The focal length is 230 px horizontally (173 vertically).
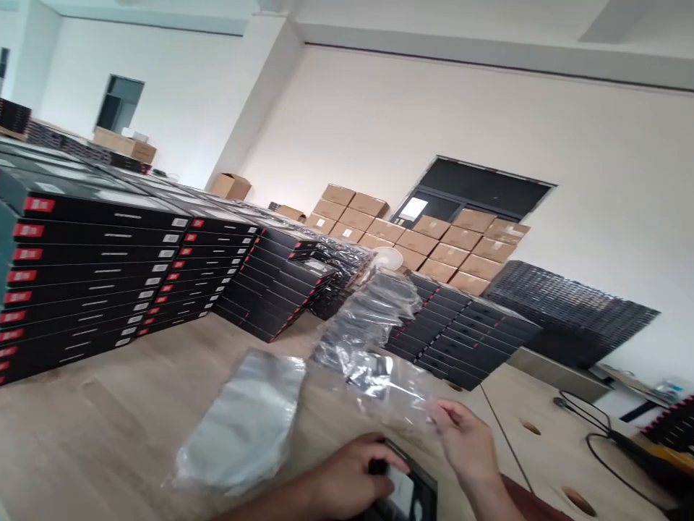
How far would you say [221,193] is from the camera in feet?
10.28

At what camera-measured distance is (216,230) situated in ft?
1.31

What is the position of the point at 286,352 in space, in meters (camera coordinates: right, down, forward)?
(-0.147, 0.293, 0.551)

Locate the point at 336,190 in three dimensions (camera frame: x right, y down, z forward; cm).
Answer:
(-11.4, -97.8, 242.1)

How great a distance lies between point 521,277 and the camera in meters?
2.39

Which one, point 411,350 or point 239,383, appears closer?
point 239,383

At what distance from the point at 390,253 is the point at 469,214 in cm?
82.4

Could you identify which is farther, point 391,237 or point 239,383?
point 391,237

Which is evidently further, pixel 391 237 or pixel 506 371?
pixel 391 237

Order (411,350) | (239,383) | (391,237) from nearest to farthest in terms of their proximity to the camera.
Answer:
(239,383)
(411,350)
(391,237)

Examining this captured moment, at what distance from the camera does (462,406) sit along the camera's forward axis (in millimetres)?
405

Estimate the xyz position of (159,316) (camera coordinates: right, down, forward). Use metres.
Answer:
(-0.369, 0.146, 0.426)

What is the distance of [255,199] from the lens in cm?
334.4

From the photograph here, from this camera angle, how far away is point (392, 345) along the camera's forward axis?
79.7 centimetres

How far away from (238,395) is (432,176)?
2.93 meters

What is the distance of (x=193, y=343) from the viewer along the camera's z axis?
1.541 ft

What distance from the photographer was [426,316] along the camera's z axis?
0.75m

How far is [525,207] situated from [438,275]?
1.30 meters

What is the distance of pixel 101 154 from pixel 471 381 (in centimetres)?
214.6

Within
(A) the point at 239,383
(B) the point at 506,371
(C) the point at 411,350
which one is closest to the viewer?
(A) the point at 239,383

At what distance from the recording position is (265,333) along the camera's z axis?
0.57 m

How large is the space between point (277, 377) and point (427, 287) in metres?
0.52

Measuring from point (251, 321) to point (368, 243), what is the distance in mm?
1999
